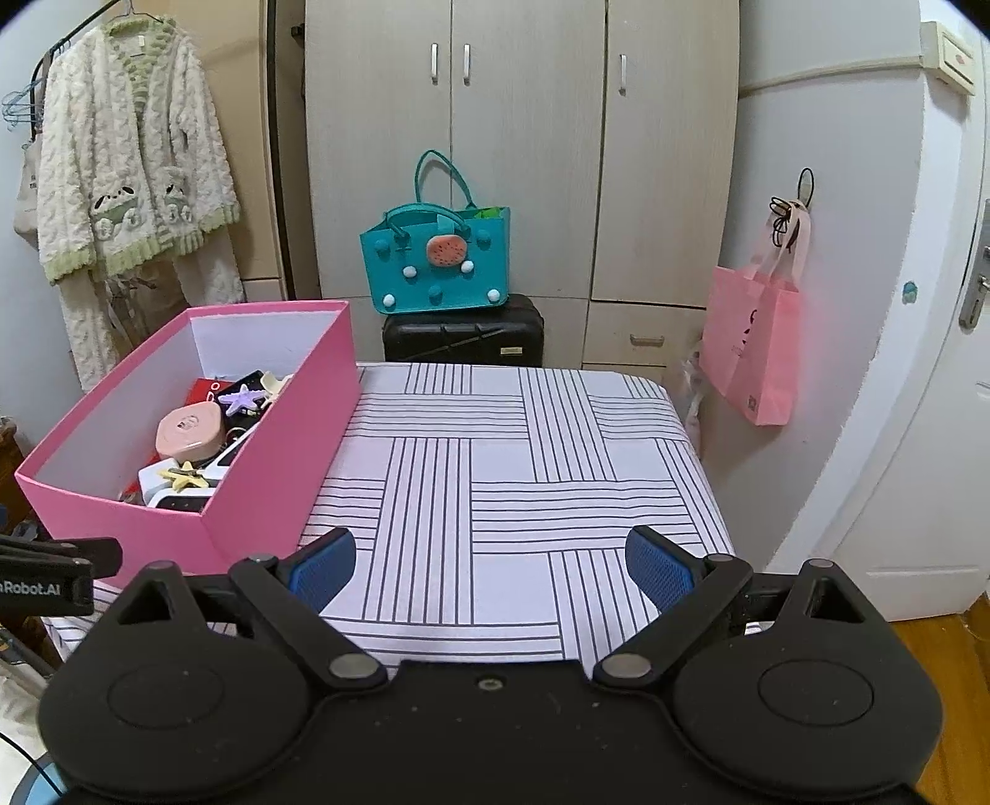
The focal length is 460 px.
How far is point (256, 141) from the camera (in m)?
0.956
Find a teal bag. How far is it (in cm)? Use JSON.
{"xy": [427, 256], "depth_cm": 88.4}
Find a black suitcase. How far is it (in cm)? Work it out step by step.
Pixel: (507, 334)
Edges: (383, 326), (543, 331)
Span in the image = √((543 - 383)² + (331 - 326)²) = 160 px
Actual span ≈ 35.2 cm
Depth = focal length · actual span / span in the image = 460 · 35.2 / 160 = 101.2 cm
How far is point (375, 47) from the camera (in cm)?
76.7
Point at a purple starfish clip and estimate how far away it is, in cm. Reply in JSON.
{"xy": [242, 400], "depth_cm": 40.5}
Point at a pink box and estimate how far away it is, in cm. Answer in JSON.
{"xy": [279, 476], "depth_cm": 29.1}
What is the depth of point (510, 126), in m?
0.897
